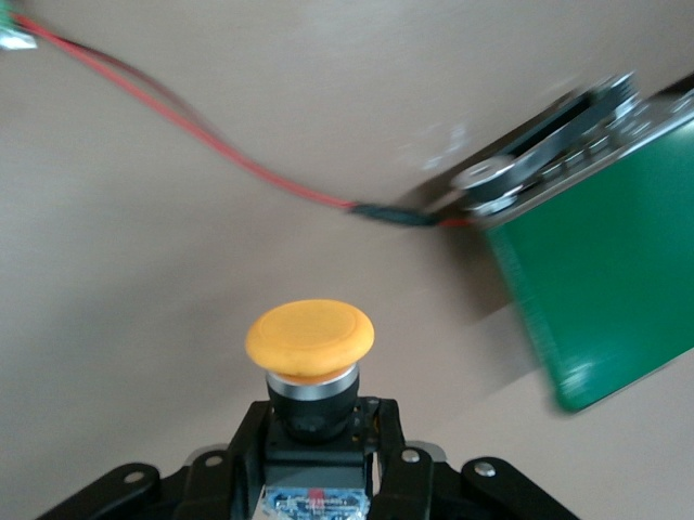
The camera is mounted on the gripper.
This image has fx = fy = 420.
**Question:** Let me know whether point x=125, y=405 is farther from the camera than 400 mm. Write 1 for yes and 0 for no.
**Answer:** 0

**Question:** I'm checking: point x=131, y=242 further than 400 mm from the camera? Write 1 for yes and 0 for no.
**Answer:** 0

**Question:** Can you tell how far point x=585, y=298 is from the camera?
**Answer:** The estimated depth of point x=585, y=298 from the camera is 245 mm.

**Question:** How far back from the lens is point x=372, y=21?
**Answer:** Point x=372, y=21 is at a depth of 236 mm.

